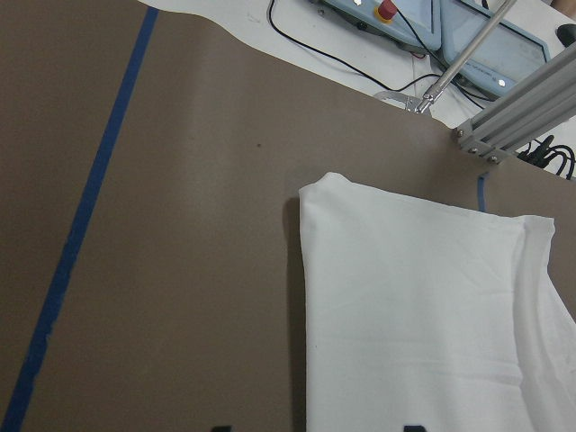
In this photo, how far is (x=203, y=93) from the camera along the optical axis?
1.257 feet

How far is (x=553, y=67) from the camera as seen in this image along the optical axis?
40.4cm

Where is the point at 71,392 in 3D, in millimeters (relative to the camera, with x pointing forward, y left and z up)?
(253, 132, -106)

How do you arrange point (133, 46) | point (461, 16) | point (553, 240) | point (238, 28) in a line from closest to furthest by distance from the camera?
point (133, 46) < point (553, 240) < point (238, 28) < point (461, 16)

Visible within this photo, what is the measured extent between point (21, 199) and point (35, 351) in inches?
4.04

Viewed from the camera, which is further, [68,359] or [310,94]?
[310,94]

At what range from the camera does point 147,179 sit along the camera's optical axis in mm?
328

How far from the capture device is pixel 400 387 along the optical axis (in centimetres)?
34.9

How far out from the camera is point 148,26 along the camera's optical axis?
1.266 feet

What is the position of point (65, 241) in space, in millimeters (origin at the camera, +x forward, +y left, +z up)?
(285, 152, -16)

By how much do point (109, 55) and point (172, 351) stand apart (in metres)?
0.25

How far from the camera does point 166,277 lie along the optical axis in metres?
0.30

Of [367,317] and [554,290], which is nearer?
[367,317]

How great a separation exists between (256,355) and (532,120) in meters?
0.38

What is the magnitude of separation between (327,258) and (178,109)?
18.4 cm

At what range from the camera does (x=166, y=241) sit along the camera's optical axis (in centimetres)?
31.5

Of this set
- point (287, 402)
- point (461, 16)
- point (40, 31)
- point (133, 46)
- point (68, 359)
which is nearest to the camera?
point (68, 359)

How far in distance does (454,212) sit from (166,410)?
1.125 feet

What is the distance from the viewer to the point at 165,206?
325 mm

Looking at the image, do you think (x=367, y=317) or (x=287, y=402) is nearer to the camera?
(x=287, y=402)

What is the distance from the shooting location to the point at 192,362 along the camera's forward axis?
28.9 cm

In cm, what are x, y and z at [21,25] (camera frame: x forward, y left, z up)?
(33.4, 21.5, 15.5)

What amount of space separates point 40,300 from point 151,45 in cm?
24.0
